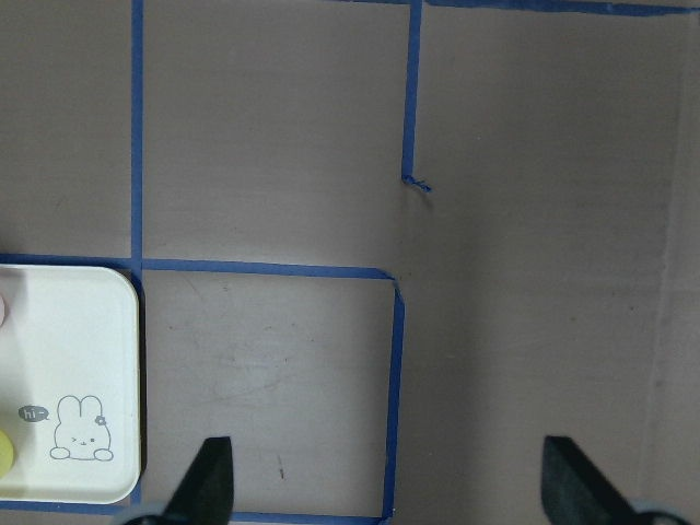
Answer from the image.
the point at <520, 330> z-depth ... 0.47 m.
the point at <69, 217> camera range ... 0.46 m.
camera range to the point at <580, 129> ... 0.45 m.
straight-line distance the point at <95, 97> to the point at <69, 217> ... 0.11 m.
